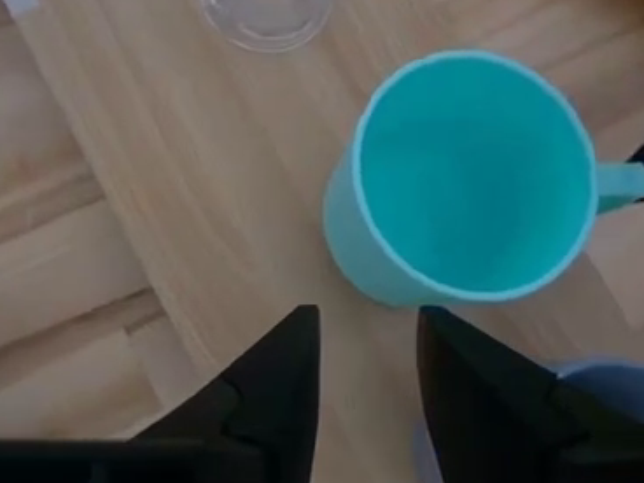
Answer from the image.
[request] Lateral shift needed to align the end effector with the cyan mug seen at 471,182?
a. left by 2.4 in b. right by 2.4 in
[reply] b. right by 2.4 in
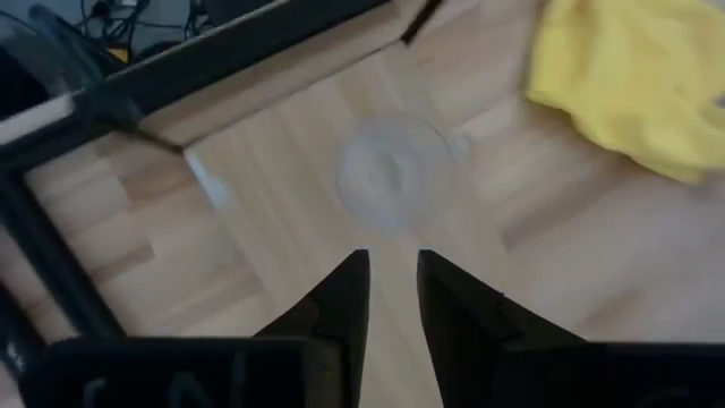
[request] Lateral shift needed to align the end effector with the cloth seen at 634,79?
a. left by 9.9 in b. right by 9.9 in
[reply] b. right by 9.9 in
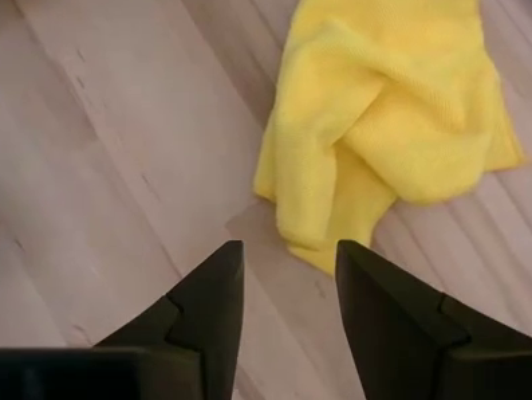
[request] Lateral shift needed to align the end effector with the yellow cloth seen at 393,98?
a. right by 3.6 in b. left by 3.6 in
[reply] a. right by 3.6 in
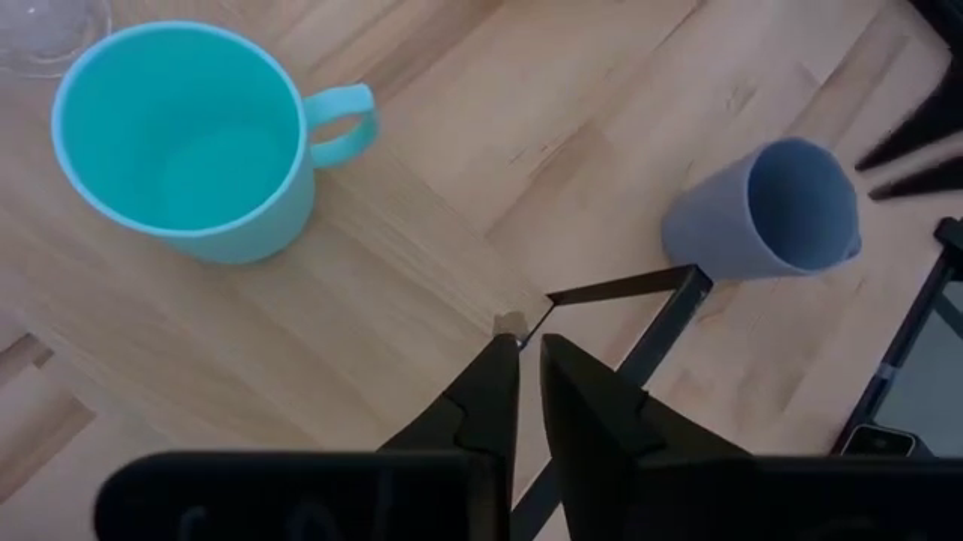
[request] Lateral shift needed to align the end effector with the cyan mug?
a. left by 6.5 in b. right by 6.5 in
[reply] a. left by 6.5 in
